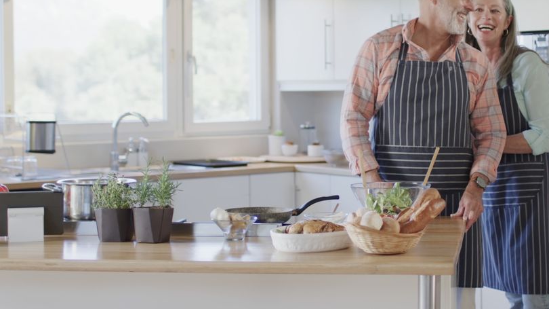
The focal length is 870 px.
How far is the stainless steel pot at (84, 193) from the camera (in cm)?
260.0
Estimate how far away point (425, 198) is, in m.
2.246
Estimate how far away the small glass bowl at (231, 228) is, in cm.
230.7
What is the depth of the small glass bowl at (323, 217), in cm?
249.6
